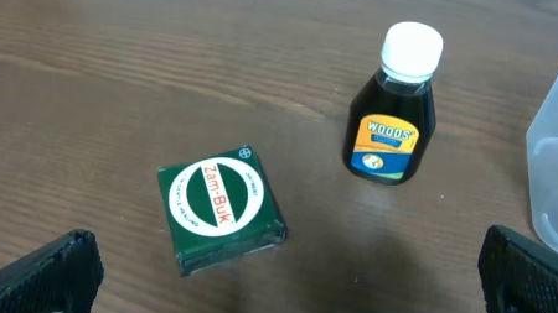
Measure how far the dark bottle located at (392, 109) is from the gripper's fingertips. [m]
0.159

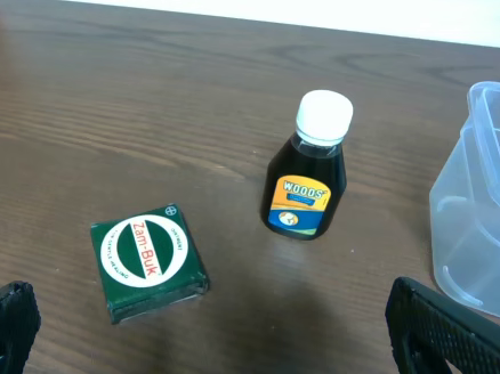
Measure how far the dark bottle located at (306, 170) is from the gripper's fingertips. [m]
0.159

